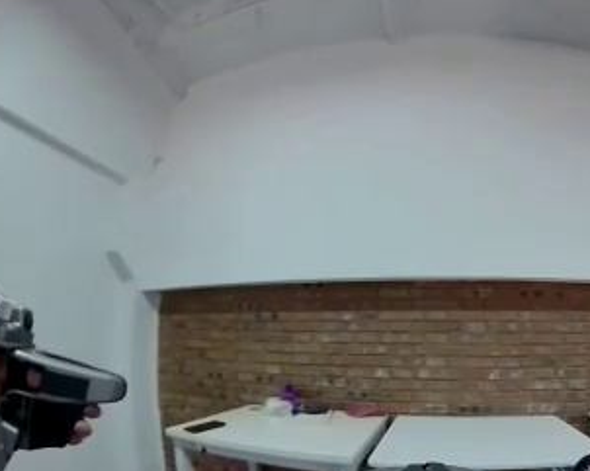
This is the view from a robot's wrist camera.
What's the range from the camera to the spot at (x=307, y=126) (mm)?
1821 mm
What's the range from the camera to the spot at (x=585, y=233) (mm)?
924 mm
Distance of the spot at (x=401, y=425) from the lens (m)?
1.005 m
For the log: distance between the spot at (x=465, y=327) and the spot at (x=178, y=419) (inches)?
73.2 in
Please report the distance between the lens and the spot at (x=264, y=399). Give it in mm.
1525 mm
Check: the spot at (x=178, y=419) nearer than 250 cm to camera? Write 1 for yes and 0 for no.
1
